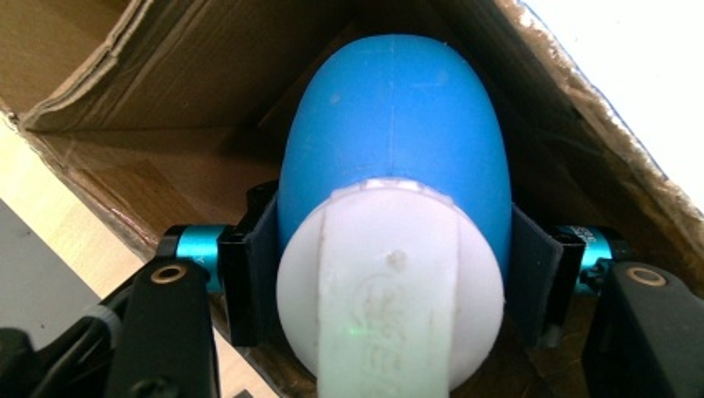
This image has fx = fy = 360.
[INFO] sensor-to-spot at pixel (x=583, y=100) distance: 3 inches
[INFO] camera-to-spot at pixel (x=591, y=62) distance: 9 inches
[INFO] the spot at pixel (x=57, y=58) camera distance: 4 inches
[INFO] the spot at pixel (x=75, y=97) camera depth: 3 inches
